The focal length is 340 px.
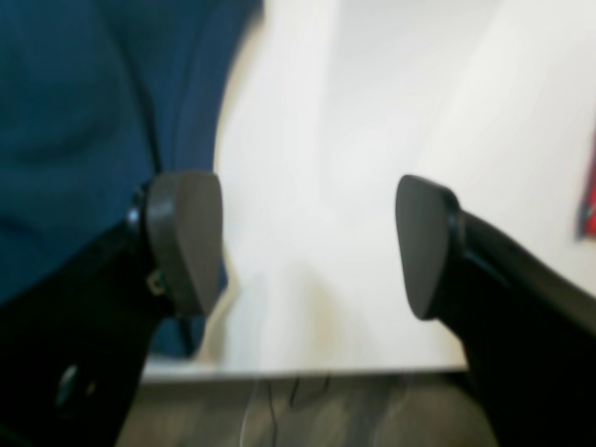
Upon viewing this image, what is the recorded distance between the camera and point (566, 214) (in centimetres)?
25.7

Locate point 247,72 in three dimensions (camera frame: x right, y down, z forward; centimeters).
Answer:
(-2.5, -7.5, 17.1)

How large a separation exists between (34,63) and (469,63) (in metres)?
0.230

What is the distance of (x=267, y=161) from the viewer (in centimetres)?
18.0

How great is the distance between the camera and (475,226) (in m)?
0.077

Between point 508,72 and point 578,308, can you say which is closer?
point 578,308

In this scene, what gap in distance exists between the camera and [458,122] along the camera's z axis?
0.214 m

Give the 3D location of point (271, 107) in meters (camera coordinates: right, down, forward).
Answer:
(-0.013, -0.060, 0.177)

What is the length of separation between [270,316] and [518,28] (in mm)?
243

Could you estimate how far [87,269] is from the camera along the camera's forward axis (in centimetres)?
6.8

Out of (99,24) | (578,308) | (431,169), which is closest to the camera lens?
(578,308)

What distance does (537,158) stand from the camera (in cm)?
23.9

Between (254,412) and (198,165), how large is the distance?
1049 mm

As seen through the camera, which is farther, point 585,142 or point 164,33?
point 585,142

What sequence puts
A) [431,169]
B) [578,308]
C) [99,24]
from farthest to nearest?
[431,169], [99,24], [578,308]

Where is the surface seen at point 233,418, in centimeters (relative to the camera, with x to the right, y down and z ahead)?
(-19.1, 57.8, 100.8)

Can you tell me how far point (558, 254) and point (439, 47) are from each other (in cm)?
18.6

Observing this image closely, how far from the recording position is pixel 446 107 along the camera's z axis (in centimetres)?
21.0

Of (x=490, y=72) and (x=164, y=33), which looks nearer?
(x=164, y=33)

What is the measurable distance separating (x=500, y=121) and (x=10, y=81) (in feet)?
0.877

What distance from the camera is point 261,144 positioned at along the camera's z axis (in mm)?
178

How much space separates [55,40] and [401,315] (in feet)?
0.752

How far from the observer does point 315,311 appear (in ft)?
0.654
